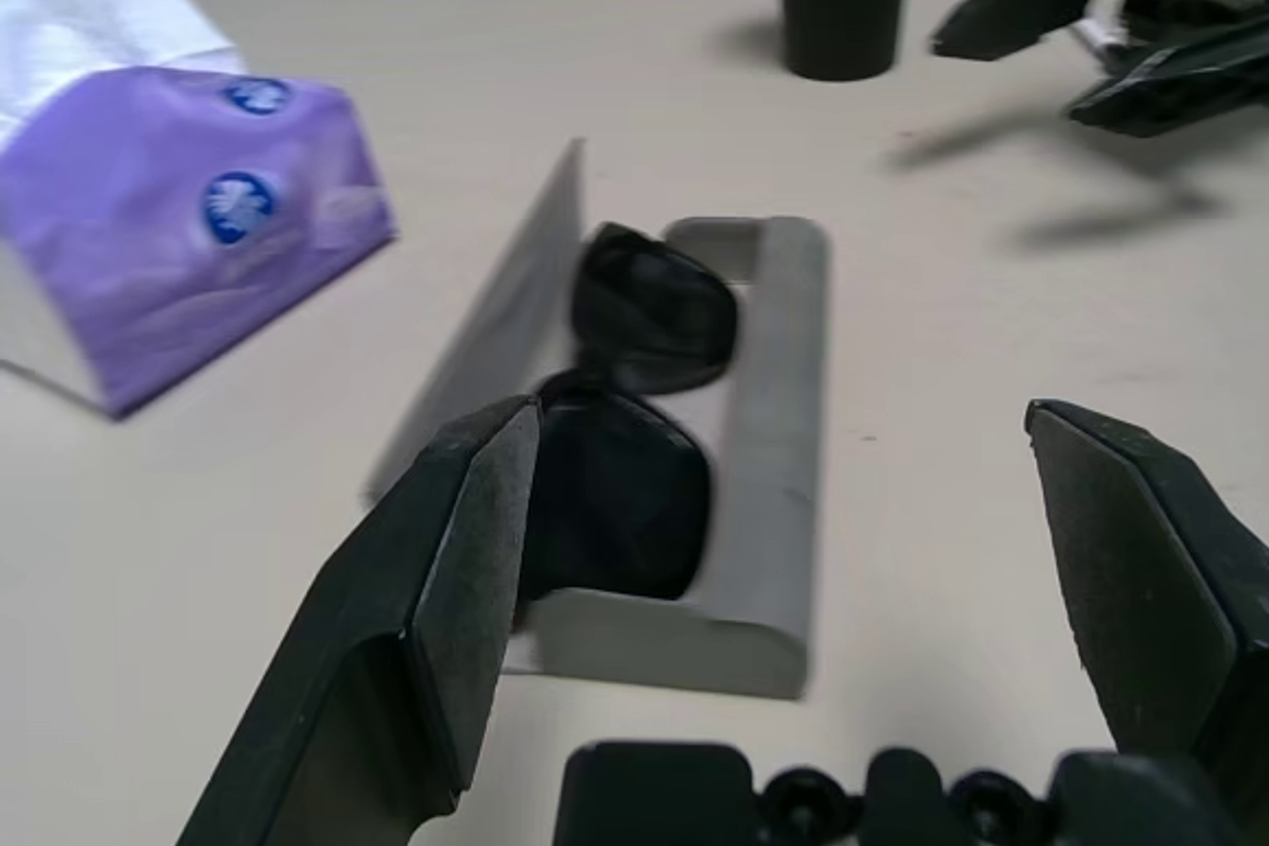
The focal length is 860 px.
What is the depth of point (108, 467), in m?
0.24
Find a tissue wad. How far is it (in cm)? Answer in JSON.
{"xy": [178, 204], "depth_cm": 25.6}
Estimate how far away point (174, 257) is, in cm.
25.4
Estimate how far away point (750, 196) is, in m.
0.34
